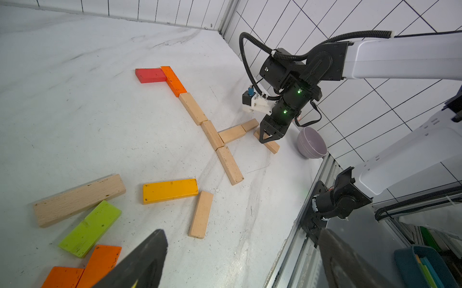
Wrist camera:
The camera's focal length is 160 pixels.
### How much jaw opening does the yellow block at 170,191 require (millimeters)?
About 30 mm

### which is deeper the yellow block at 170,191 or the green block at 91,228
The yellow block

